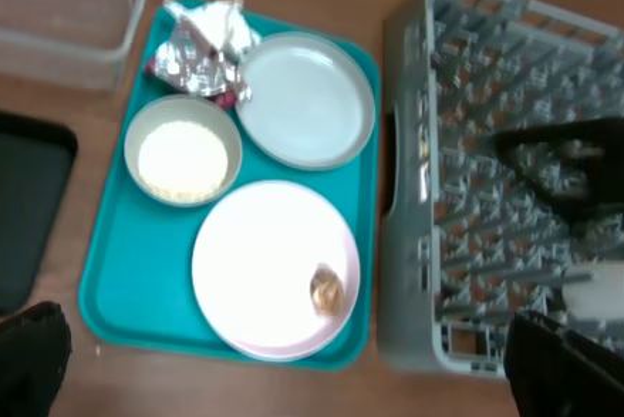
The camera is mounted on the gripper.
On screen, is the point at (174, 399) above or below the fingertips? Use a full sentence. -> The point at (174, 399) appears below the fingertips in the photo.
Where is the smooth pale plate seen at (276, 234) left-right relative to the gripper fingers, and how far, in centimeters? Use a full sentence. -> The side-to-side move that centers the gripper on the smooth pale plate seen at (276, 234) is 1.4 centimeters left.
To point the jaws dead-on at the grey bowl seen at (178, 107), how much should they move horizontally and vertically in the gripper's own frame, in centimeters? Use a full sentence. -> Aligning the claw with the grey bowl seen at (178, 107) in the tool frame takes 12.1 centimeters left and 9.6 centimeters down.
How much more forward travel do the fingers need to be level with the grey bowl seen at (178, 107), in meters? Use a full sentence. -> In the gripper's forward direction, the gap from the tips to the grey bowl seen at (178, 107) measures 0.412 meters.
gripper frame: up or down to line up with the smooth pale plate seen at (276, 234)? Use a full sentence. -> To aim directly at the smooth pale plate seen at (276, 234), the end effector must shift, in its own frame, down.
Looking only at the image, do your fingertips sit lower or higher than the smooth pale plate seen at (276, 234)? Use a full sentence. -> In the image, the fingertips appear lower than the smooth pale plate seen at (276, 234).
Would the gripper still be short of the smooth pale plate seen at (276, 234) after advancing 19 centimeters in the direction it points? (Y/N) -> Y
